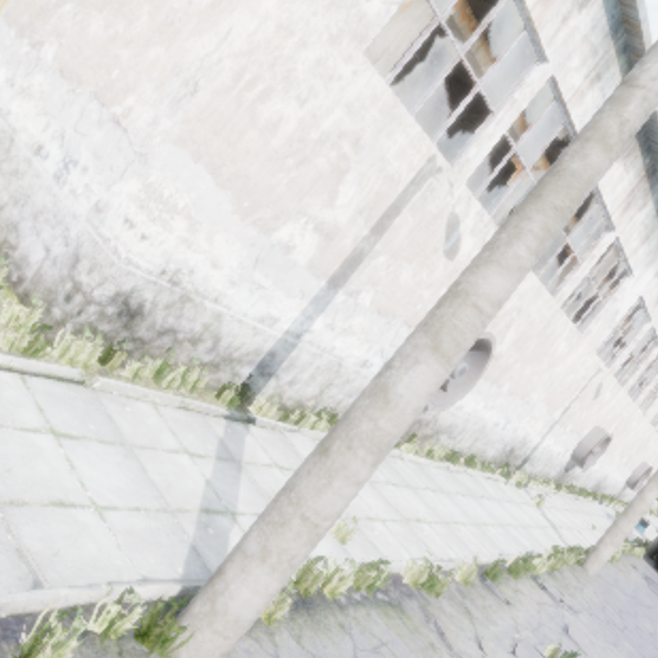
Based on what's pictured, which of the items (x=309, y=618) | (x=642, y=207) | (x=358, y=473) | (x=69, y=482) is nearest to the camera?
(x=358, y=473)

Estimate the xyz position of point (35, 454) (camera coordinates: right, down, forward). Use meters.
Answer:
(-2.68, 1.10, 6.76)

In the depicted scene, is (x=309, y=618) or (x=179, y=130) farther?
(x=179, y=130)

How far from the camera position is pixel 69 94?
10.1 metres

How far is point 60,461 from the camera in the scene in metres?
6.95

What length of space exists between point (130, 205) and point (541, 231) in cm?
556

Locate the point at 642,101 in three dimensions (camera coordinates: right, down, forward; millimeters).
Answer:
(2438, -1777, 4923)

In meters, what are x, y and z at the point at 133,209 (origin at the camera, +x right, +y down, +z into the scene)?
(-2.42, -1.55, 8.68)

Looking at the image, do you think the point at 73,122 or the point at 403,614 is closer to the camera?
the point at 403,614

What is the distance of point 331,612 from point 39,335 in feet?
14.8

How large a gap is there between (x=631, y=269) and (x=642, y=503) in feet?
23.3

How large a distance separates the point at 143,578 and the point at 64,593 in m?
1.07

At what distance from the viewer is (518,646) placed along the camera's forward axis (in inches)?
430

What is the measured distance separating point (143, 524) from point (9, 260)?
4.64 m

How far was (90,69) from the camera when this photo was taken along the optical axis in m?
10.0

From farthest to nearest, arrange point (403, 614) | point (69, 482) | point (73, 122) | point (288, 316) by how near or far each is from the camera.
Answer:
1. point (288, 316)
2. point (73, 122)
3. point (403, 614)
4. point (69, 482)

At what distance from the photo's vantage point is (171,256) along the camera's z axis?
355 inches

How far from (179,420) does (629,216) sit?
46.8 ft

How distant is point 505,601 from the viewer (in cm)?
1238

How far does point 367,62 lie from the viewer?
894 cm

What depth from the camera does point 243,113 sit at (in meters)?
8.27

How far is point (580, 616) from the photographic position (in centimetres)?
1520

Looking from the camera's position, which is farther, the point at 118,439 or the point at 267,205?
the point at 267,205
